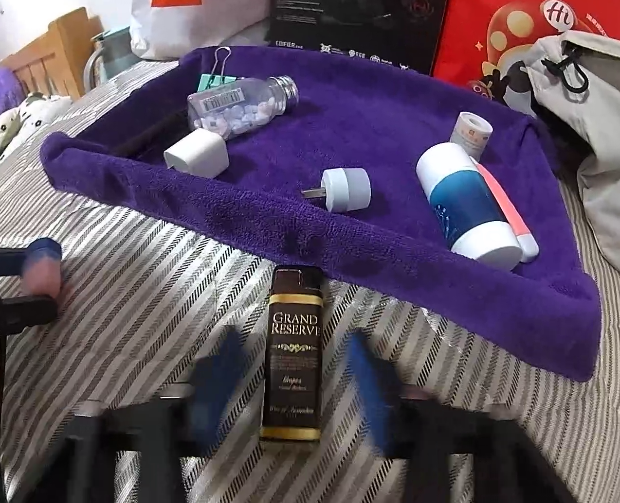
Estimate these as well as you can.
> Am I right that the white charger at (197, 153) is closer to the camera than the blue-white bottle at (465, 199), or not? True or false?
False
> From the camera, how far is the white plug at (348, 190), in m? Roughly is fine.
Around 0.15 meters
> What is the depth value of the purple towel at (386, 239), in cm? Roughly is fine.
Around 11 centimeters
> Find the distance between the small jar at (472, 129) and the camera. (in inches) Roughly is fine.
Around 7 inches
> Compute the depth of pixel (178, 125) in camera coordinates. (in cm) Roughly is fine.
Around 20 centimeters
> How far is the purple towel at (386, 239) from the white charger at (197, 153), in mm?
Around 113 millimeters
